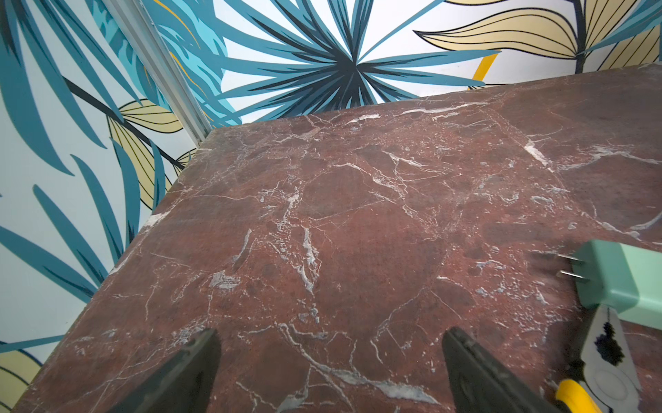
Query: How far back from the lens is the point at (336, 204) in metres? Round it.
Result: approximately 0.26 m
Query: How far back from the lens is the point at (394, 102) in metres? Round it.
Result: approximately 0.38 m
Query: How far back from the lens is the point at (344, 285) in metres? Round it.
Result: approximately 0.20 m
Query: How far back from the lens is the point at (69, 264) in metres? Round it.
Result: approximately 0.27 m
